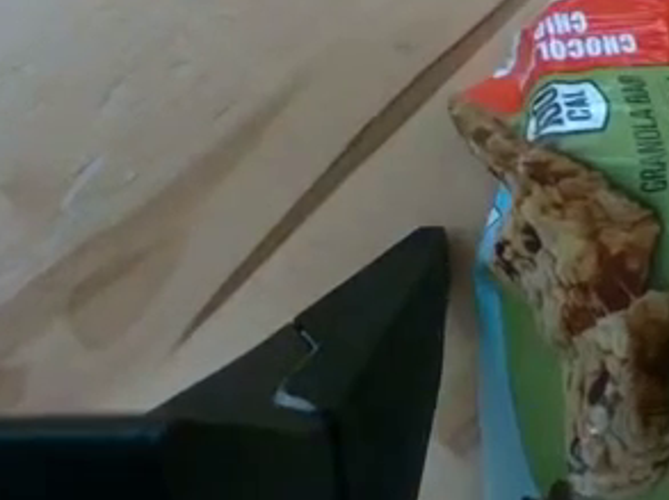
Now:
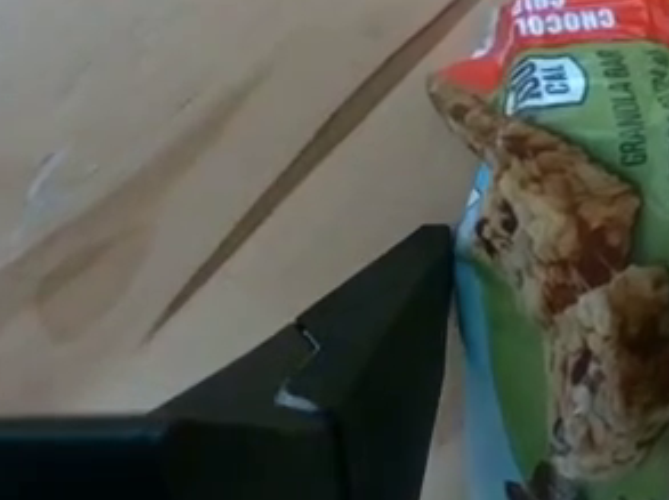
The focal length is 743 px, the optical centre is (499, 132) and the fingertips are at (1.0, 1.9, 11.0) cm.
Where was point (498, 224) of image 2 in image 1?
[520, 246]
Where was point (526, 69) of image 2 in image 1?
[548, 94]
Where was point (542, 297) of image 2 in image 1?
[561, 319]
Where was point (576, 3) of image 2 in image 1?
[598, 27]
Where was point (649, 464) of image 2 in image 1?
[664, 484]
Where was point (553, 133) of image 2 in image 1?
[574, 160]
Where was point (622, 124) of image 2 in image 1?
[643, 151]
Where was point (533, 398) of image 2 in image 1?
[551, 417]
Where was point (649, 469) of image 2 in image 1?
[664, 488]
